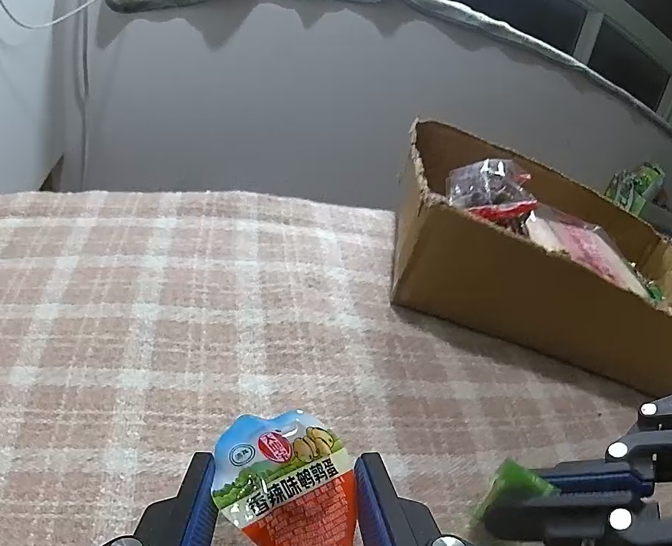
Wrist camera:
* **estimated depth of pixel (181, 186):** 691 millimeters.
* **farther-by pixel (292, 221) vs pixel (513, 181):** 41 millimeters.
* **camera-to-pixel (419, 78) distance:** 675 millimeters.
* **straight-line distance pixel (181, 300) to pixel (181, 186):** 548 millimeters.
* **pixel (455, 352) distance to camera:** 218 millimeters.
